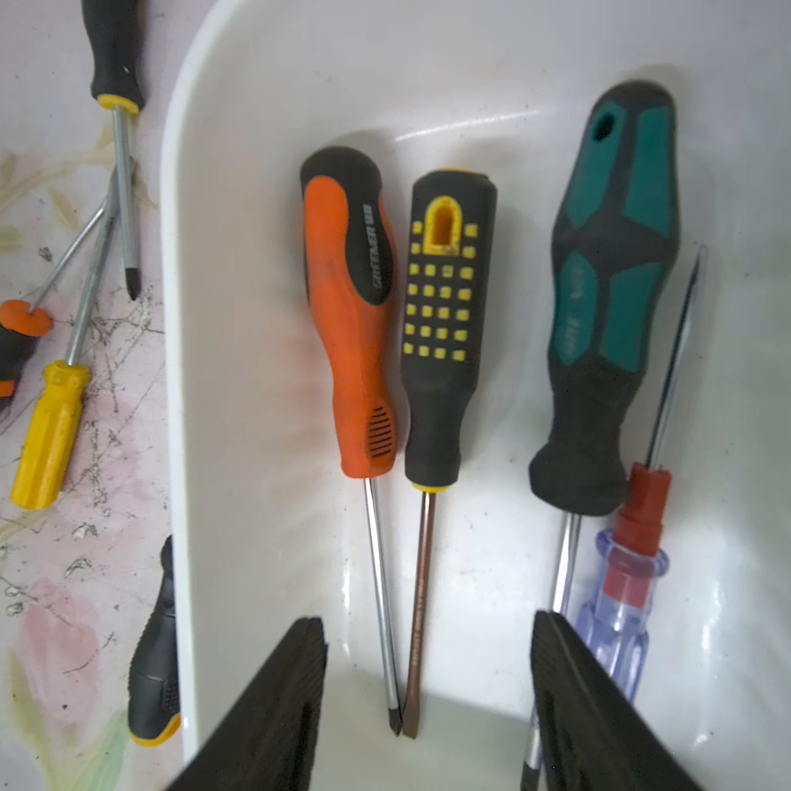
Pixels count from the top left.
Question: Starting from the middle of the photo, should the arm slide left or right to avoid the green-and-black screwdriver @ x=607, y=293?
Answer: Left.

Question: Looking at a transparency of this image from its reverse side, is the green-and-black screwdriver @ x=607, y=293 to the right or left?
Answer: Left.

